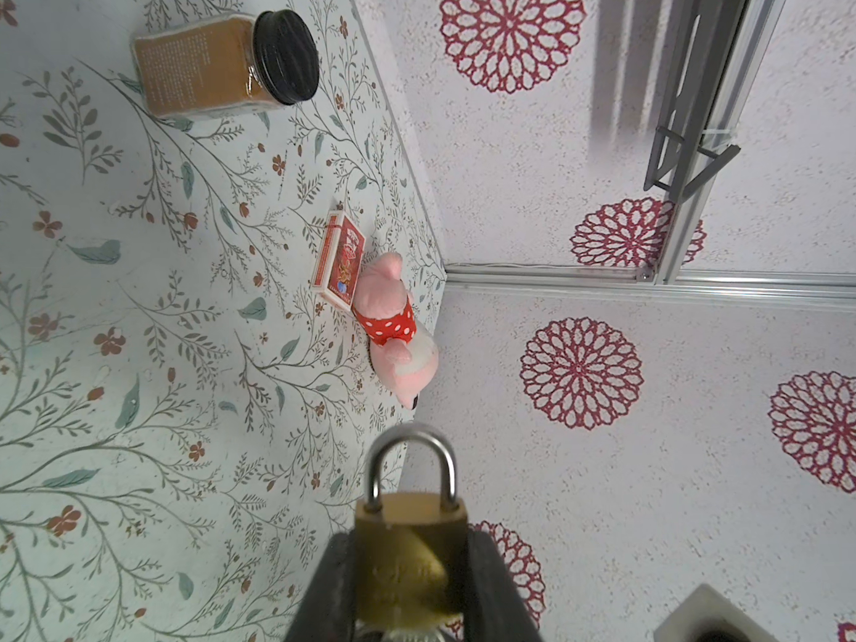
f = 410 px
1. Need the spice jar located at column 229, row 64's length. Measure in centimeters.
close to 11 cm
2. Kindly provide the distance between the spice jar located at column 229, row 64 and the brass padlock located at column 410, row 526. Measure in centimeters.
Best guess: 24 cm.
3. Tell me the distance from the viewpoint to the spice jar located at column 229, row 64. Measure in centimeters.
It's 23 cm away.
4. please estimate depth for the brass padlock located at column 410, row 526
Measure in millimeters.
Roughly 88 mm from the viewpoint.
